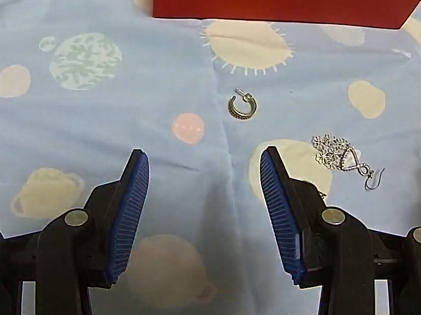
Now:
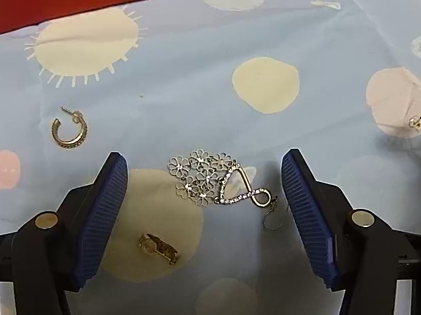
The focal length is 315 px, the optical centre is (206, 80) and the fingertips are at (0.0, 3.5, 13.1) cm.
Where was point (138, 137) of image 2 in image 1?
[291, 119]
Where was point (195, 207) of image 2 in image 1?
[327, 169]
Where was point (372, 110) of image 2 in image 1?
out of view
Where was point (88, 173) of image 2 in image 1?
[259, 138]
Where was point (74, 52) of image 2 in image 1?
[243, 49]
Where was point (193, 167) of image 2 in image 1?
[326, 144]
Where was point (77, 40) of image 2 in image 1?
[243, 40]
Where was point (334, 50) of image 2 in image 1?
[405, 85]
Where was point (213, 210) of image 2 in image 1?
[337, 173]
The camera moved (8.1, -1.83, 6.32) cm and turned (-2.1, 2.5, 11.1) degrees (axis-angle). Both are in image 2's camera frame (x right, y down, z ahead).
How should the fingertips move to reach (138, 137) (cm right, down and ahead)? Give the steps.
Match in image 1: (291, 119)
Lens distortion: small
Without the rotation = (291, 119) rotated by (2.1, -2.5, -11.1) degrees = (281, 92)
Parallax in x = 281 − 138 = 143 px
Pixels from centre = 281 − 206 = 75 px
Depth = (focal length × move right − pixels from centre × move ahead) ÷ parallax = (315 × 8.1 − 75 × 6.32) ÷ 143 = (2551.5 − 474) ÷ 143 = 2077.5 ÷ 143 = 14.5 cm
Right of the camera = (x − centre x) × depth ÷ focal length = (138 − 206) × 14.5 ÷ 315 = -3.1 cm
Down from the camera = (y − centre y) × depth ÷ focal length = (137 − 80) × 14.5 ÷ 315 = 2.6 cm
From the fingertips = (right, down, depth) − fingertips = (-3.1, 2.6, 14.5) − (0.0, 3.5, 13.1) = (-3.1, -0.9, 1.4) cm
Would the fingertips close on that exact spot? no
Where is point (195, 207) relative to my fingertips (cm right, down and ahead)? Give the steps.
Match in image 1: (327, 169)
Lens distortion: too large to triangulate
Estimated depth ≈ 12.2 cm
Right of the camera ≈ -0.4 cm
Down from the camera ≈ 5.2 cm
From the fingertips = (right, down, depth) − fingertips = (-0.4, 5.2, 12.2) − (0.0, 3.5, 13.1) = (-0.4, 1.7, -0.9) cm
Would the fingertips close on that exact spot? maybe
